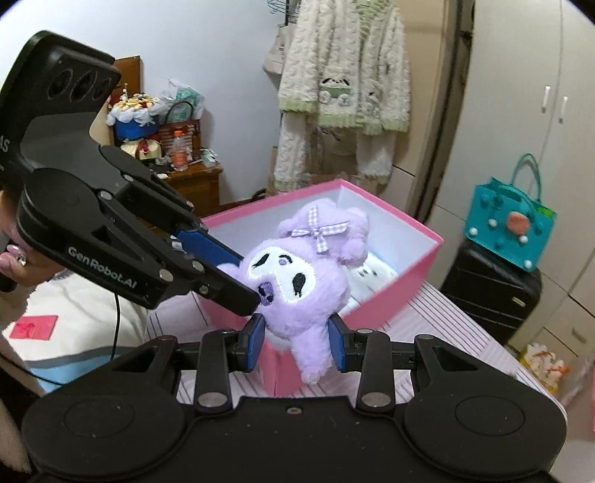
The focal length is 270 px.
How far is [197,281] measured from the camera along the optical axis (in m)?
0.133

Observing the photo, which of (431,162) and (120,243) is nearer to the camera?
(120,243)

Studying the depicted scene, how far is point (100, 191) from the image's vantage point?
0.119 m

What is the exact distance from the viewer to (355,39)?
75.6 centimetres

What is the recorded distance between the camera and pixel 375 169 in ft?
4.080

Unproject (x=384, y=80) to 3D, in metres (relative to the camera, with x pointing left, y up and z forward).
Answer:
(-0.376, 0.732, 0.919)

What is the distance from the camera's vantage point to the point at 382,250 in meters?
0.437

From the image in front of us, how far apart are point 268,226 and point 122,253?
1.039 feet

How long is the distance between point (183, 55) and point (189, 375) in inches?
55.34

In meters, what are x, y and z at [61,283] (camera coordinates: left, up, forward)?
(0.710, -0.081, 0.620)

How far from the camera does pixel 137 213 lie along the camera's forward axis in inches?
6.31

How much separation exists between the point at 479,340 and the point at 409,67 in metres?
1.150

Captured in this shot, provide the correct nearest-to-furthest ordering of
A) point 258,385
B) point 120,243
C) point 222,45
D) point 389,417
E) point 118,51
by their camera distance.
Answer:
1. point 389,417
2. point 120,243
3. point 258,385
4. point 118,51
5. point 222,45

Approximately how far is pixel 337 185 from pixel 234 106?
46.73 inches

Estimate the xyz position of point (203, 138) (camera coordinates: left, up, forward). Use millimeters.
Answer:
(492, 650, 1354)

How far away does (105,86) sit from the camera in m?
0.119

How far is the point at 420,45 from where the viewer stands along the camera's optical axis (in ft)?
2.737

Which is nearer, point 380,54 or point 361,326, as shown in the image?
point 361,326

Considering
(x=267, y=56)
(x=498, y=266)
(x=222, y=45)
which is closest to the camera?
(x=498, y=266)

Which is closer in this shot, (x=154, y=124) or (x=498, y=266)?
(x=498, y=266)

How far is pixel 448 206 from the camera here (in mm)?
992

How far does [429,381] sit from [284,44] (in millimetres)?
1467
